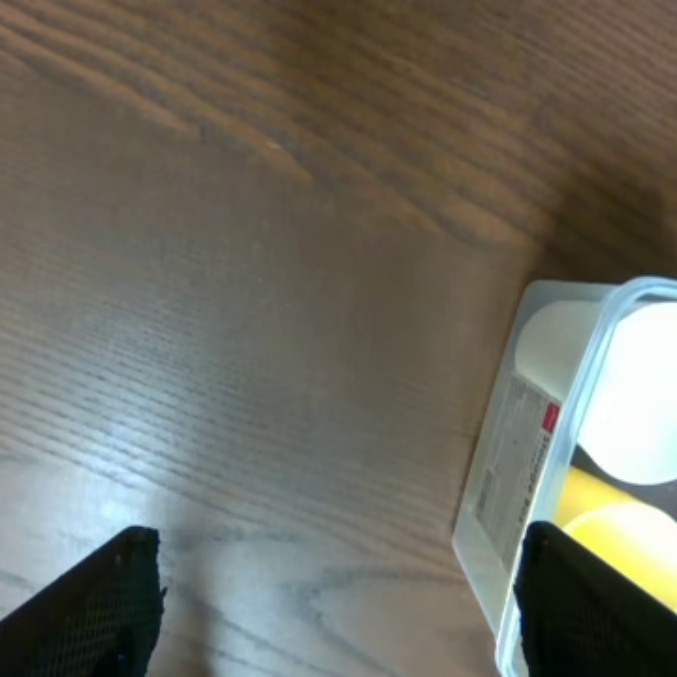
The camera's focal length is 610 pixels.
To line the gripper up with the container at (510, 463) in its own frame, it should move 9 cm right and 11 cm down.
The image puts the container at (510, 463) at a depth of 30 cm.
